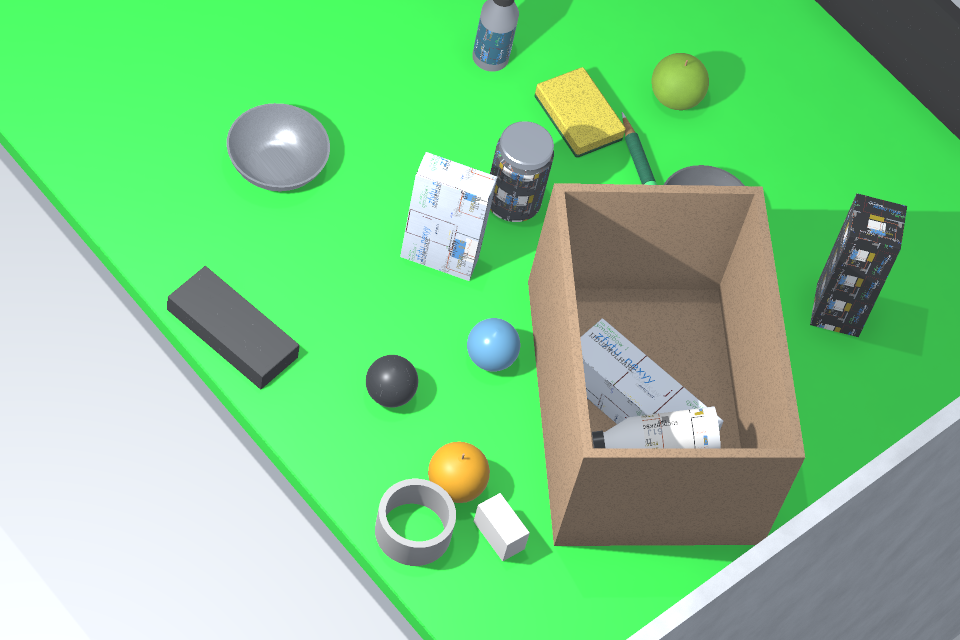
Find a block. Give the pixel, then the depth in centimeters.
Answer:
(501, 527), 312.6 centimeters

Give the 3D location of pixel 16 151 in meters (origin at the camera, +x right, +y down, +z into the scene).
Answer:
(-0.596, -0.217, 3.378)

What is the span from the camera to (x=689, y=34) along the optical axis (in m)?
3.62

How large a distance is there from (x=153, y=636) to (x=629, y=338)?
0.94m

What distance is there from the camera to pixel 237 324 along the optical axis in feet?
10.63

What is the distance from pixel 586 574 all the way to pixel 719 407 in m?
0.30

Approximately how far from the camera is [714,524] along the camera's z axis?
3.15 m

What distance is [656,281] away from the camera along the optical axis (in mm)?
3371

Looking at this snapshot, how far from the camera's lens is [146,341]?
4.10 metres

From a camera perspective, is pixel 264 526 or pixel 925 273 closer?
pixel 925 273

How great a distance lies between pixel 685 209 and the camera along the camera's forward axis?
3235 millimetres

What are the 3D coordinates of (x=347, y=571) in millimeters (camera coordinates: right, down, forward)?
(-198, 376, 3930)

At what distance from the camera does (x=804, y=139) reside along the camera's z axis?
11.654ft

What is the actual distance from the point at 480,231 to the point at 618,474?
404mm

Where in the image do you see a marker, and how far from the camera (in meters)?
[638,154], 3.480 meters

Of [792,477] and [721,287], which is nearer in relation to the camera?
[792,477]

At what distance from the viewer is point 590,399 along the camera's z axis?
3.28 metres

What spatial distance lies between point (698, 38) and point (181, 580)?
1.10 meters

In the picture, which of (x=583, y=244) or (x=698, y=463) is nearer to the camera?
(x=698, y=463)
